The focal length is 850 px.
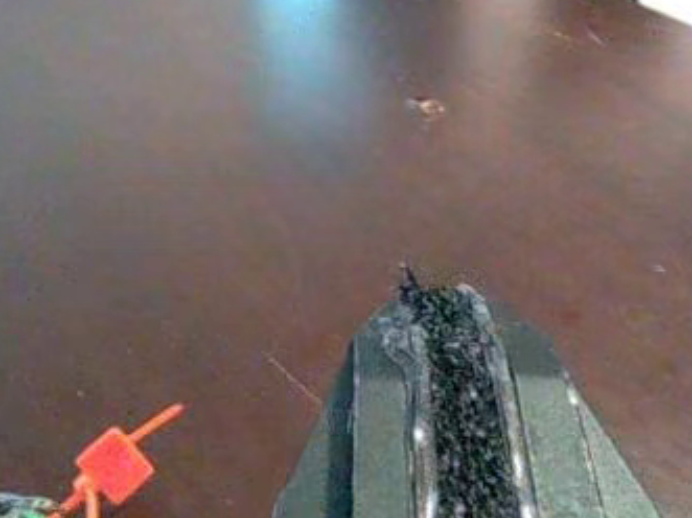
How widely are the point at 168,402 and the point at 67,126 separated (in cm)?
21.9

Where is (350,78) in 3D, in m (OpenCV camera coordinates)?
(0.003, -0.108, 0.504)

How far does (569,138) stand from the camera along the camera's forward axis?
17.46 inches

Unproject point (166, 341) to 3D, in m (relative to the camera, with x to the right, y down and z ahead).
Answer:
(-0.064, 0.029, 0.305)

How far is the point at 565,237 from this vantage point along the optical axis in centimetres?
36.8

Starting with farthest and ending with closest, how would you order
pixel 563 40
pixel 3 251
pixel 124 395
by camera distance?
pixel 563 40
pixel 3 251
pixel 124 395

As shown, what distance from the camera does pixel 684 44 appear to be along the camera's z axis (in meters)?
0.563

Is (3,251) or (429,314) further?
(3,251)

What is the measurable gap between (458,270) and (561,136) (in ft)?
0.456

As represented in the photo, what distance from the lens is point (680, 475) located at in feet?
0.851

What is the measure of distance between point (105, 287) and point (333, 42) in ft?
0.911

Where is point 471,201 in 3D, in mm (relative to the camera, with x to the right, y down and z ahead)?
(58, -26, 389)

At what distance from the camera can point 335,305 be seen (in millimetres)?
324

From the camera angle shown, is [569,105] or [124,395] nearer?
[124,395]

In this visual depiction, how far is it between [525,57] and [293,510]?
498mm

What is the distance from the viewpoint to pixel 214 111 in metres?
0.463

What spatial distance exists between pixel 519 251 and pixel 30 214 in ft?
0.697

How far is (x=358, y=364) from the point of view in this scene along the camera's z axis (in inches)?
3.40

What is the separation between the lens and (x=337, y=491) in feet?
0.250

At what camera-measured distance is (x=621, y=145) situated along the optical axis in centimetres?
44.0

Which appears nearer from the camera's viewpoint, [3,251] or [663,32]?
[3,251]

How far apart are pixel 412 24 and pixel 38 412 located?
400mm

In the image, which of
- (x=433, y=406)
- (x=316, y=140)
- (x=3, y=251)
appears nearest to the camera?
(x=433, y=406)
